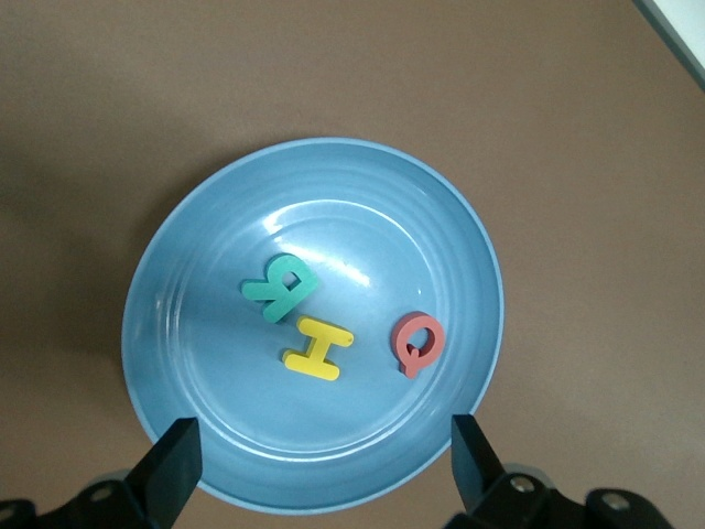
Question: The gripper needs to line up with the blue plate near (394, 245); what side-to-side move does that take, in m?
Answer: 0.034 meters to the right.

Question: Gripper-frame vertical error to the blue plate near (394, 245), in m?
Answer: 0.062 meters up.

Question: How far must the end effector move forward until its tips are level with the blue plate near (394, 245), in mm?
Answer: About 82 millimeters.

